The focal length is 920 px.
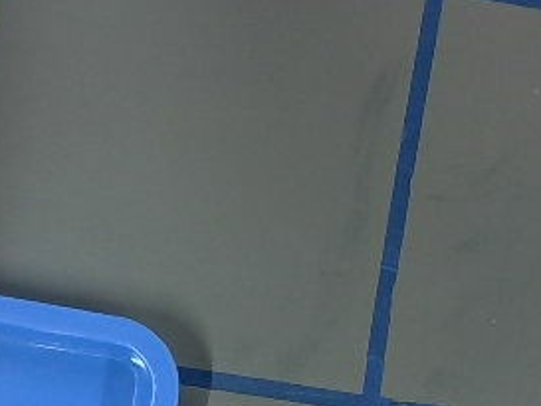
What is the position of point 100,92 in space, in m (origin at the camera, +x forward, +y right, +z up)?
(0.517, -0.093, 0.060)

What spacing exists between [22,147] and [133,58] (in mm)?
78

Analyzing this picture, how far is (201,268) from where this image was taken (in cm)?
50.9

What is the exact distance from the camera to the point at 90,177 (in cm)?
51.3

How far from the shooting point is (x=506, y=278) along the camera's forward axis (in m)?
0.51

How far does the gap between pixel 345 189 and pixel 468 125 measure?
0.255ft

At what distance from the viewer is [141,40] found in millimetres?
520

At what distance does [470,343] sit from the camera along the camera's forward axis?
1.665ft

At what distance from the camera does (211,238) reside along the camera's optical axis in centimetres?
51.1

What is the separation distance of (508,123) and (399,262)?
3.91 inches

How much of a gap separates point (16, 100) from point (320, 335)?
21.0 centimetres

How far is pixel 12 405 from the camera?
0.50m

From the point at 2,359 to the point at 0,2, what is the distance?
0.636ft

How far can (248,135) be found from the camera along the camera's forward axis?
1.693 feet

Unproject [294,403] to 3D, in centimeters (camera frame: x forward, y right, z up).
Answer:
(50.3, 1.3, -11.1)

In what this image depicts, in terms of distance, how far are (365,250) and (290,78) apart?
0.341 ft

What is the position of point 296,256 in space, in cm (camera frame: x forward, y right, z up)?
(51.0, 1.4, -3.0)

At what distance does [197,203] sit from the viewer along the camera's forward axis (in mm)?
512
